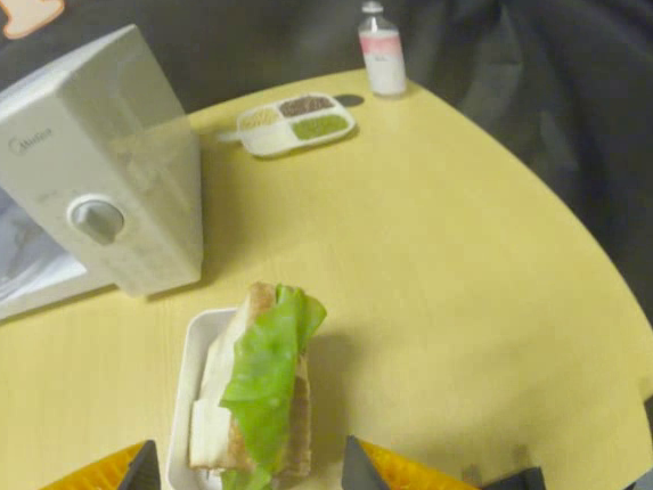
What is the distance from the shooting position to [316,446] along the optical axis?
0.740ft

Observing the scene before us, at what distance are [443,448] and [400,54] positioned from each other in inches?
22.01

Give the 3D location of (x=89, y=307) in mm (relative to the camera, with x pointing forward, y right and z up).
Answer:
(343, -264, -73)

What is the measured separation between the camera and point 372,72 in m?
0.511

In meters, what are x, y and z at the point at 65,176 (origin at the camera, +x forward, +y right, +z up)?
(0.202, -0.173, 0.062)

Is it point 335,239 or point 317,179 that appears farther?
point 317,179

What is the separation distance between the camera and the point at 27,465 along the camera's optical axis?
210 millimetres

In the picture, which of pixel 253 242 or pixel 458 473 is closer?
pixel 458 473

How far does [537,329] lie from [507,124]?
2.272ft

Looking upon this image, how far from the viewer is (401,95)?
533mm

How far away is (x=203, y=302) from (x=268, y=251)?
85 mm

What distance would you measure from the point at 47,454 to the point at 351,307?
1.132 ft

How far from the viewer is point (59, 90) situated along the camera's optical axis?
0.158 m

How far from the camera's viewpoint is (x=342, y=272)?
1.078 feet

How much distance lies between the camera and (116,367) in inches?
11.34

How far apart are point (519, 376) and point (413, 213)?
0.660 feet

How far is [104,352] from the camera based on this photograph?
0.300 metres

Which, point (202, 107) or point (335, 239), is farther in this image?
point (202, 107)

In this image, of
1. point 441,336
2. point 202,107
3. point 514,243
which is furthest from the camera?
point 202,107

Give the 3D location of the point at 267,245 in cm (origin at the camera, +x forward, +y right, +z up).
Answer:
(36.2, -5.8, 0.0)

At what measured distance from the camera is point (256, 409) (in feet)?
0.423

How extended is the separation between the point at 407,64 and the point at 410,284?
1.861 ft

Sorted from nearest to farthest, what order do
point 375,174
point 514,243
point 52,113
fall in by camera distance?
point 52,113 → point 514,243 → point 375,174
